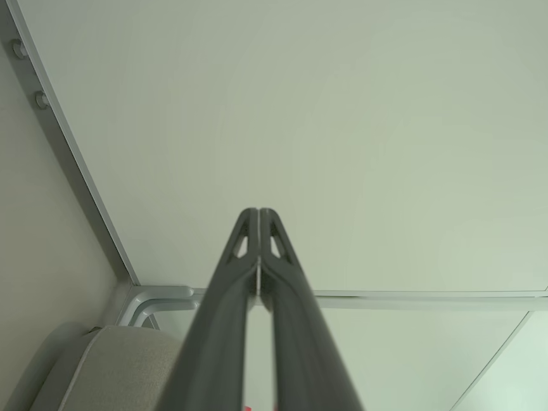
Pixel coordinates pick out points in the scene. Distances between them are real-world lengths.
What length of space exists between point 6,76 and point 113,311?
2.245 feet

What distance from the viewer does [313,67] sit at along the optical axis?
1.704ft

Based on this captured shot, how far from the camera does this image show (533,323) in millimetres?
910

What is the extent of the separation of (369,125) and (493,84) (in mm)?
204

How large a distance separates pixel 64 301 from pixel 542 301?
1.22 m

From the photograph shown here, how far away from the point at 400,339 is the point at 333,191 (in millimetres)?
599

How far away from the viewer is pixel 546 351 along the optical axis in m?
0.99

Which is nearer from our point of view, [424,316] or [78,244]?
[78,244]

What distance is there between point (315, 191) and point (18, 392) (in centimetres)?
72.2

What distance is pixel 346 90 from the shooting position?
541 millimetres

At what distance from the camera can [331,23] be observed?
0.48 m

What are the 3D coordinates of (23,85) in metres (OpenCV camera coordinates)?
(-0.504, -0.243, 0.564)

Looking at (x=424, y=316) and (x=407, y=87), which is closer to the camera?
(x=407, y=87)

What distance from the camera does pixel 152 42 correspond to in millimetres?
500

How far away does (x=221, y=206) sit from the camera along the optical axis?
0.71 m

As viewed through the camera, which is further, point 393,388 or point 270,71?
point 393,388

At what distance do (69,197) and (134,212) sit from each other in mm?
162

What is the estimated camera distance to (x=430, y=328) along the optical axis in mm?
939

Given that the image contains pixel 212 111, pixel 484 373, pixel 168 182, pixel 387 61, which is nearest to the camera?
pixel 387 61

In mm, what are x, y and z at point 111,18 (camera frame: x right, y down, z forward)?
(-267, -311, 476)

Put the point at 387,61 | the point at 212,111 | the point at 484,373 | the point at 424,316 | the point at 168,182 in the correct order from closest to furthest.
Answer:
the point at 387,61 < the point at 212,111 < the point at 168,182 < the point at 424,316 < the point at 484,373

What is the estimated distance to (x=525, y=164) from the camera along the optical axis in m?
0.61

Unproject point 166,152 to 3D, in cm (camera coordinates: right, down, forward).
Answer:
(-22.3, -11.2, 62.6)
